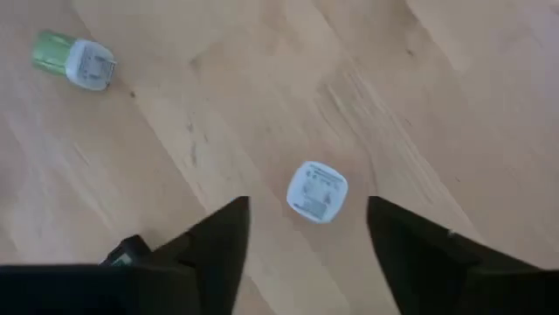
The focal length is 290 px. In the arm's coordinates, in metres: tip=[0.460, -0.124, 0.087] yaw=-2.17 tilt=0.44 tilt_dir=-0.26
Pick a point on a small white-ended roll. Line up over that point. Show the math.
Small white-ended roll: pixel (317, 192)
Going straight down, the gripper lands at: (313, 200)
Offset right in the image ≈ 0.003 m
Offset up in the image ≈ 0.004 m
Image right, in the arm's axes = (cos(yaw), sin(yaw)) = (cos(-2.17), sin(-2.17)) = (-0.564, -0.826)
Image up, in the arm's axes = (-sin(yaw), cos(yaw)) = (0.826, -0.564)
Move = offset right · image right + offset up · image up = 0.003 · (-0.564, -0.826) + 0.004 · (0.826, -0.564) = (0.002, -0.005) m
Target = tip + move = (0.460, -0.124) + (0.002, -0.005) = (0.462, -0.129) m
Distance to move = √(0.002² + (-0.005)²) = 0.005 m
Already lined up (within 0.02 m)? 0.005 < 0.02, so yes
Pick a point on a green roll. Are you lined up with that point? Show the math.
Green roll: pixel (52, 52)
Going straight down, the gripper lands at: (313, 200)
Offset right in the image ≈ -0.148 m
Offset up in the image ≈ 0.083 m
Image right, in the arm's axes = (cos(yaw), sin(yaw)) = (cos(-2.17), sin(-2.17)) = (-0.564, -0.826)
Image up, in the arm's axes = (-sin(yaw), cos(yaw)) = (0.826, -0.564)
Move = offset right · image right + offset up · image up = -0.148 · (-0.564, -0.826) + 0.083 · (0.826, -0.564) = (0.152, 0.075) m
Target = tip + move = (0.460, -0.124) + (0.152, 0.075) = (0.612, -0.049) m
Distance to move = √(0.152² + 0.075²) = 0.169 m
Lined up (within 0.02 m)? 0.169 ≥ 0.02, so no
